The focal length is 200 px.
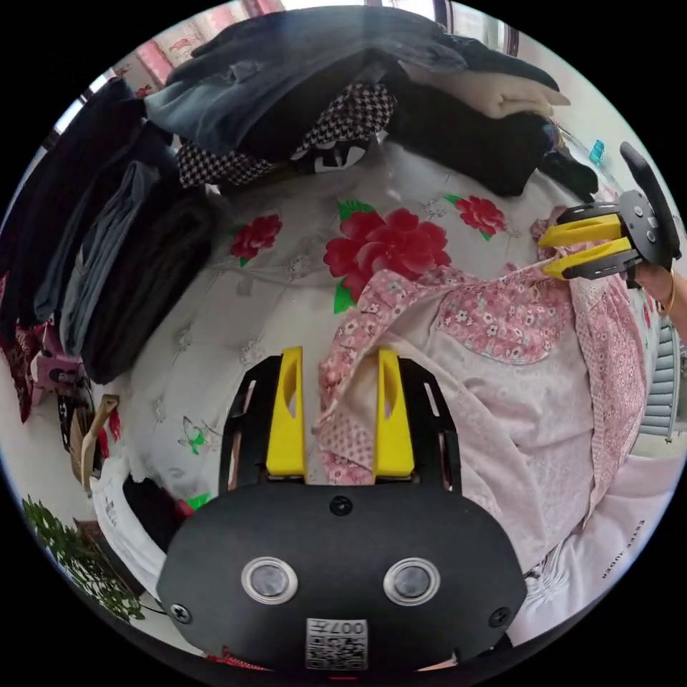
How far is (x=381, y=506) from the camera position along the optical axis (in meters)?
0.045

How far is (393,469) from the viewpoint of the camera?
61 millimetres

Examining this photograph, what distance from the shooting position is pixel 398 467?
6.1cm

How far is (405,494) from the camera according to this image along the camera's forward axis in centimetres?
4.8

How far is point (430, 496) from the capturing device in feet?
0.153

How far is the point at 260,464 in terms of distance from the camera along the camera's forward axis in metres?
0.059

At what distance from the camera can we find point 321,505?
4.5 cm

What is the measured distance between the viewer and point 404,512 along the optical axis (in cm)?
4.3

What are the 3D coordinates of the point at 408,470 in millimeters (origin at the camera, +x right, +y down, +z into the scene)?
(21, 42, 60)

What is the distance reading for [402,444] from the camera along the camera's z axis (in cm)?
6.8
